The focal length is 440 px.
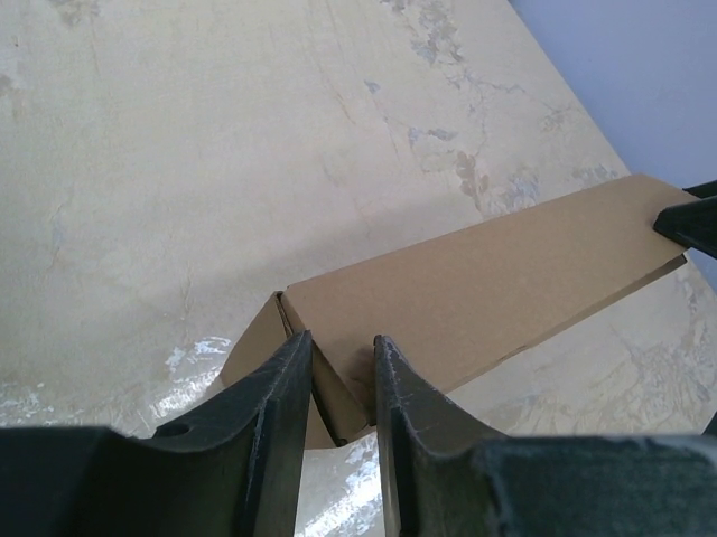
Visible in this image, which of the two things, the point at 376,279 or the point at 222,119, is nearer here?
the point at 376,279

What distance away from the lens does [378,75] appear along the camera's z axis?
48.6 centimetres

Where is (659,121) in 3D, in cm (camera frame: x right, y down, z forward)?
(41.4, -21.3, 60.8)

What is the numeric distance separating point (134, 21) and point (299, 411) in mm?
423

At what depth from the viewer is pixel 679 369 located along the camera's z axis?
51.4 cm

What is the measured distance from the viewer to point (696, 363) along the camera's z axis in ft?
1.741

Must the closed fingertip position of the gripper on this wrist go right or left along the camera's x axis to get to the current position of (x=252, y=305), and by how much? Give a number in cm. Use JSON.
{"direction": "left", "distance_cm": 8.0}

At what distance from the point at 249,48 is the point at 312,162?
137 millimetres

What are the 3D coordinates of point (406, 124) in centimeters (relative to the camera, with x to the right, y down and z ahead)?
(4.4, -16.1, 47.6)

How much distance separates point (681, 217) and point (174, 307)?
32.4 cm

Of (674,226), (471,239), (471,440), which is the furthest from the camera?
(674,226)

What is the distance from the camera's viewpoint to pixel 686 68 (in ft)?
1.853

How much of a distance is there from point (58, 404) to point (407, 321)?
0.783ft

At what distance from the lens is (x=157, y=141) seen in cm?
35.6

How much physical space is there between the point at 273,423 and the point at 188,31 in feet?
1.438

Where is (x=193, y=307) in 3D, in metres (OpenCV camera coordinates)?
(-0.127, 0.026, 0.322)

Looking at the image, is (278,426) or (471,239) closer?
(278,426)

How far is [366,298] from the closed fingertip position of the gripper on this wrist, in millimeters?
29

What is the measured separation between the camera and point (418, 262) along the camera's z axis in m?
0.189

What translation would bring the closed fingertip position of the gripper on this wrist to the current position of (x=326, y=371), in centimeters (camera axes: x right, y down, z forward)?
(-0.6, 1.1, 0.5)

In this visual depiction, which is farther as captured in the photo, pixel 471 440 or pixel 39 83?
pixel 39 83

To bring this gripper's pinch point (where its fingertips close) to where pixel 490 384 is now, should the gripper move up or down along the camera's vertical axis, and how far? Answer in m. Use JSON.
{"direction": "down", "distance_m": 0.079}

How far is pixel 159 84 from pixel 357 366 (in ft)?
1.131

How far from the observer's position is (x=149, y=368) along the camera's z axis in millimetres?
296

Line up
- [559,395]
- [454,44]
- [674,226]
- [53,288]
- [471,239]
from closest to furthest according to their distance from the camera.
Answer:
1. [471,239]
2. [674,226]
3. [53,288]
4. [559,395]
5. [454,44]

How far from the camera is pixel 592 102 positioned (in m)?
0.665

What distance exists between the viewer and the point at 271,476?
8.2cm
